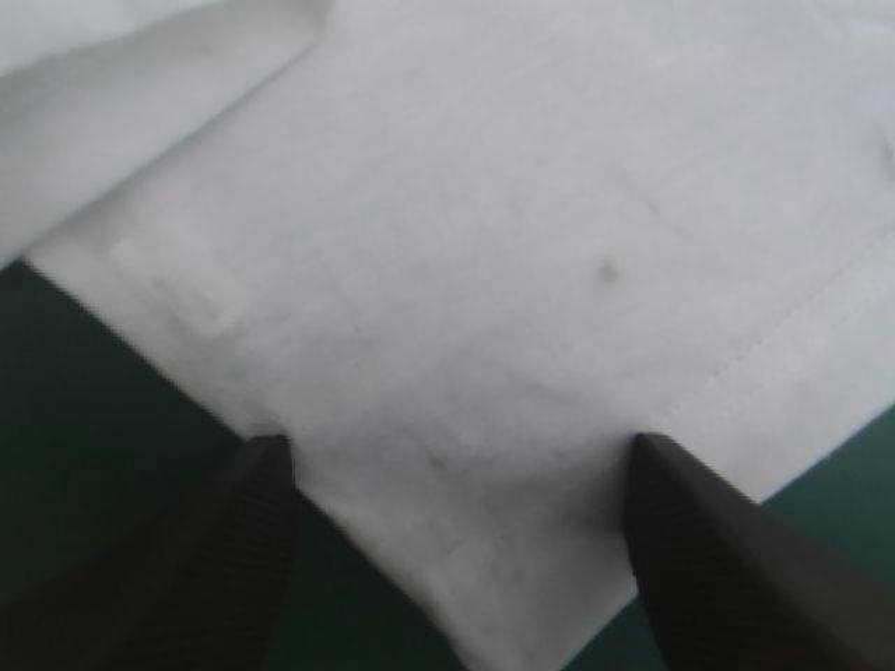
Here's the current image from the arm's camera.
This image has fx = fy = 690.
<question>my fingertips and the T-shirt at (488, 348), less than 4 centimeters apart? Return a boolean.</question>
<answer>True</answer>
